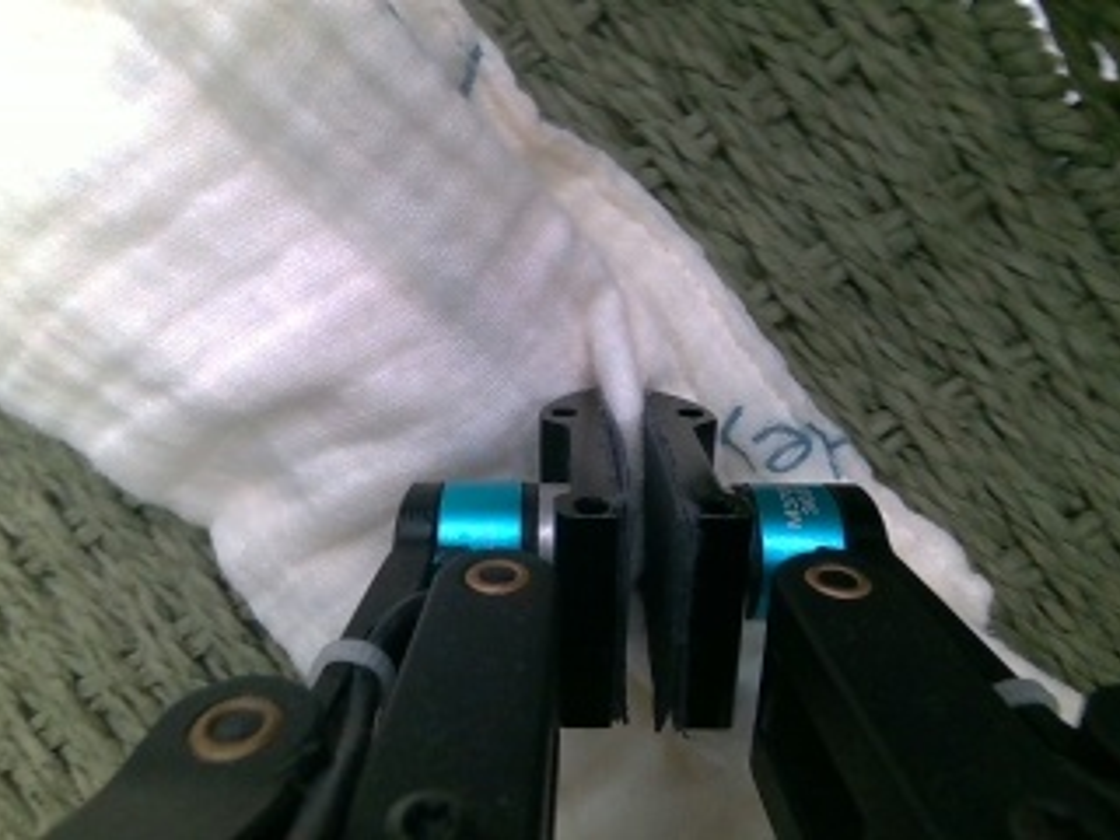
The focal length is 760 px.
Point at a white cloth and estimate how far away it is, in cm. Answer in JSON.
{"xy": [229, 222], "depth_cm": 11.2}
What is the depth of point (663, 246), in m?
0.113
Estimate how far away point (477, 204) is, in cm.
11.4
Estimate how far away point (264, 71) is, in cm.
10.8
